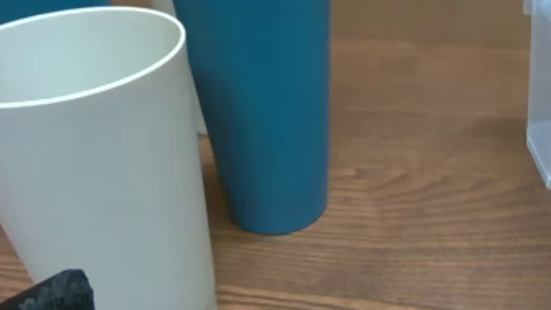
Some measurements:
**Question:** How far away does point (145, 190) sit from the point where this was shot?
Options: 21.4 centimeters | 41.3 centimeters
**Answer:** 21.4 centimeters

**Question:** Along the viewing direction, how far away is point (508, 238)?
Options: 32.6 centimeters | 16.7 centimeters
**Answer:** 32.6 centimeters

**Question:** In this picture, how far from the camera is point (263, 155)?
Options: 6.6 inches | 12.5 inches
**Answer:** 12.5 inches

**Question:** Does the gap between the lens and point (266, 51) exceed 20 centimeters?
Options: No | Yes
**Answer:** Yes

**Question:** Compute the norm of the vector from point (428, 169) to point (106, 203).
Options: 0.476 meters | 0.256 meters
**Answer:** 0.256 meters

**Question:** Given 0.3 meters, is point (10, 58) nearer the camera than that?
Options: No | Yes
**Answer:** Yes

